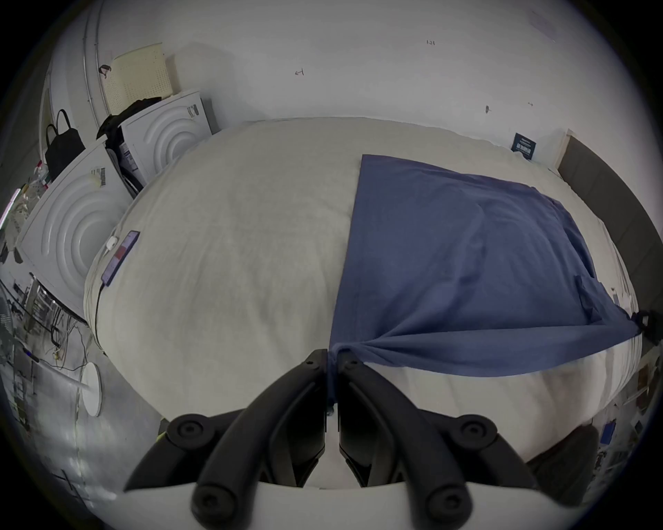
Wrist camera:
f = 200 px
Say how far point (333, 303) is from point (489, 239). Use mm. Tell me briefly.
Close to 257 mm.
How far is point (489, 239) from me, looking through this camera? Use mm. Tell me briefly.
Around 240 mm.
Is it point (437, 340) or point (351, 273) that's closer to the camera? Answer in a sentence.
Point (437, 340) is closer.
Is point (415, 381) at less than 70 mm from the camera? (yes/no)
no
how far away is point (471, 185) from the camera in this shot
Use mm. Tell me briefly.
Maybe 329 mm.
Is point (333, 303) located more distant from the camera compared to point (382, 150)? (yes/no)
no
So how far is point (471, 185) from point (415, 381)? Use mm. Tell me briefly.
Looks like 399 mm.
